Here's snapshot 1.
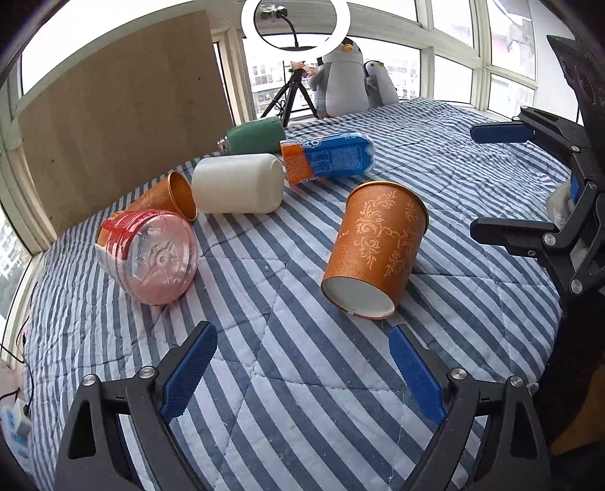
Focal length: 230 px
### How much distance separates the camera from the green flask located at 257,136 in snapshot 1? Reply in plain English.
0.376 m or so.

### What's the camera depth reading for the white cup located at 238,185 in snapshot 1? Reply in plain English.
Around 0.234 m.

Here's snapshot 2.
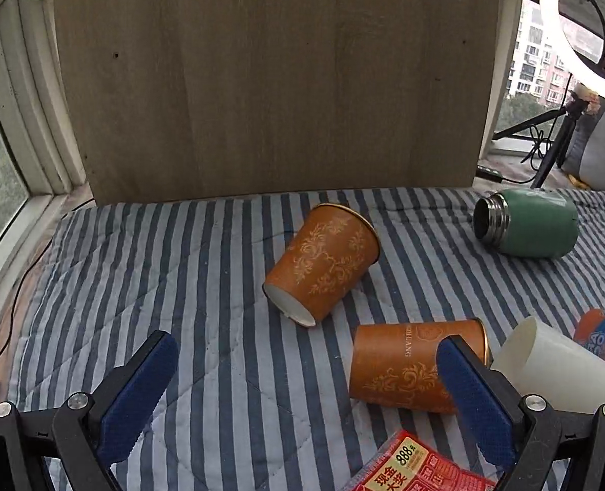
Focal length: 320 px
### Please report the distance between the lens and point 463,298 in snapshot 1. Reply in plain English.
Roughly 0.161 m.

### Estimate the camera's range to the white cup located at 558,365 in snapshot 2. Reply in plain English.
It's 0.145 m away.

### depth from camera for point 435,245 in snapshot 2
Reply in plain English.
Roughly 0.314 m.

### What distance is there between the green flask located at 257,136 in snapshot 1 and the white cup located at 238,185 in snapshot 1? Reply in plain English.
Best guess: 0.201 m.

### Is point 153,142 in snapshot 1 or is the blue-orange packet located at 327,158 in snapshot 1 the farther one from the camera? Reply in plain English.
Point 153,142 in snapshot 1 is the farther one.

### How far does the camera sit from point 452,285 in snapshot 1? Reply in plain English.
It's about 0.172 m away.

